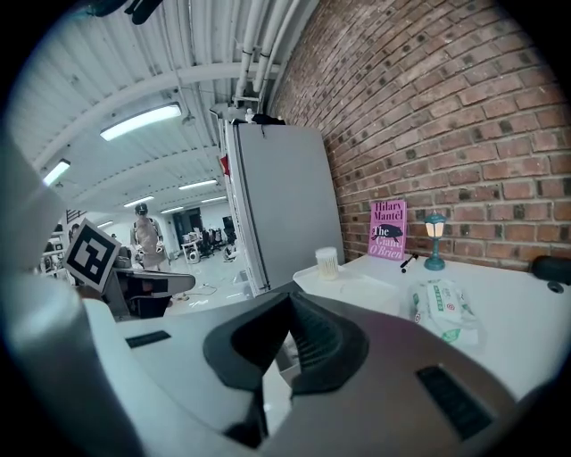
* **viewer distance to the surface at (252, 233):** 0.6 meters
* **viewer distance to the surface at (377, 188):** 0.6 meters
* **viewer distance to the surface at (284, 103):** 1.2 meters
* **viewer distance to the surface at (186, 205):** 3.5 meters
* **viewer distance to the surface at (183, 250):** 3.7 meters
